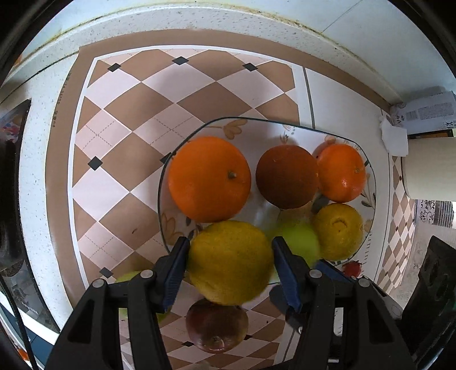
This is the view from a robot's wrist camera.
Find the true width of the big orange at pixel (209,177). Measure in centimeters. 6.0 centimetres
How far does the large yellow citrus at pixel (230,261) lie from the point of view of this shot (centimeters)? 9.4 centimetres
